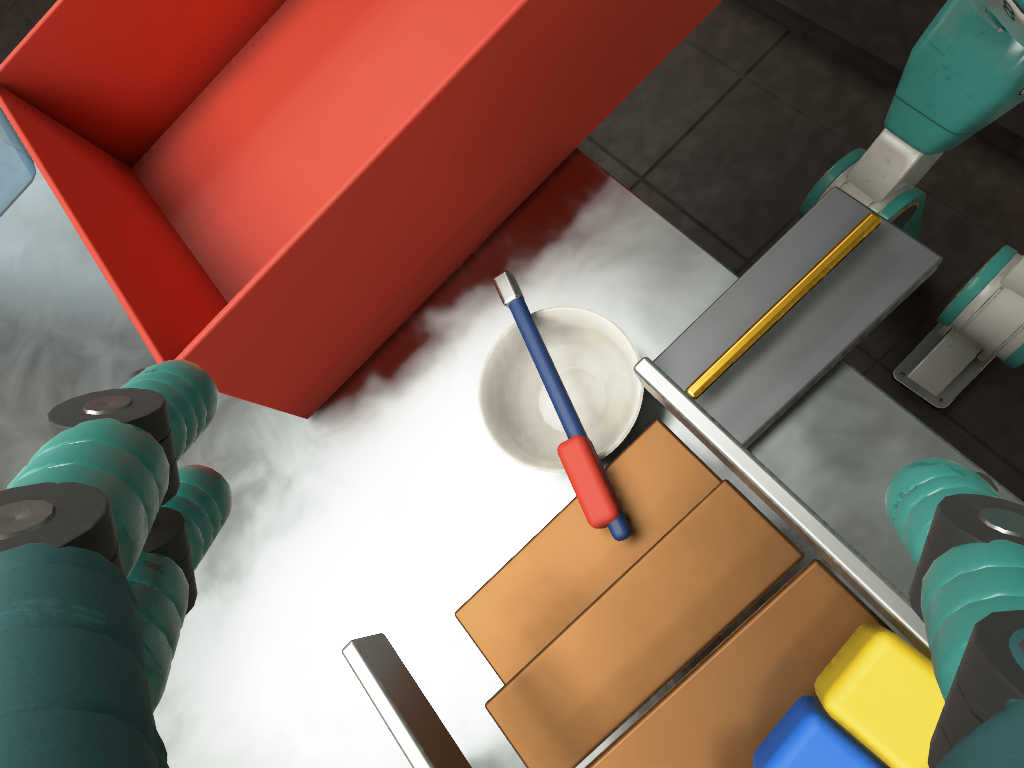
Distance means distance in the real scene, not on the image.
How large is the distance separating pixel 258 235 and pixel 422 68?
0.191m

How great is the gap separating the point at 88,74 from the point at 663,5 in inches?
18.22

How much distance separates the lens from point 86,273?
0.595 meters

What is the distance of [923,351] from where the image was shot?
1093mm

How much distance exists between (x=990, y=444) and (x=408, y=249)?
42.65 inches

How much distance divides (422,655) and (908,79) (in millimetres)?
747

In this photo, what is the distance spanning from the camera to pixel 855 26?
1.148m

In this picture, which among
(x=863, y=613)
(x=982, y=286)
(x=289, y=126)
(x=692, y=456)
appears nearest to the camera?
(x=863, y=613)

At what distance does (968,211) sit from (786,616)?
1.220 m

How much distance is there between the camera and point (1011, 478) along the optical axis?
40.54 inches

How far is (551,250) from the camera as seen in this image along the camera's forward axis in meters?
0.442

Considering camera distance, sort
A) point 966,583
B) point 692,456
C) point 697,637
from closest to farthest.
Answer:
point 966,583
point 697,637
point 692,456

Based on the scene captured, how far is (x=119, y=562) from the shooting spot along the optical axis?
0.075m

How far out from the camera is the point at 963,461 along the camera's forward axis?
33.3cm

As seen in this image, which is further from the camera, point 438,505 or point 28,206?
point 28,206

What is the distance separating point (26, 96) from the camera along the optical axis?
20.06 inches

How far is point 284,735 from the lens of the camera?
42.1 cm

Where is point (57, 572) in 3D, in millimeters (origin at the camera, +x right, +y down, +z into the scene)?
(-44, 18, 62)

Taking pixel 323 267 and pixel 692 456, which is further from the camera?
pixel 323 267

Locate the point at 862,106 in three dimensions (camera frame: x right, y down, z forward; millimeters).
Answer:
(689, -546, 1252)

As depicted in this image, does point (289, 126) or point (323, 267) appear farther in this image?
point (289, 126)

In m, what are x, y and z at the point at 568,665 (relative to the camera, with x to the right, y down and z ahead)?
(0.026, 0.132, 0.299)

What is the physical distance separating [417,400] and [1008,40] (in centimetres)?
65.7
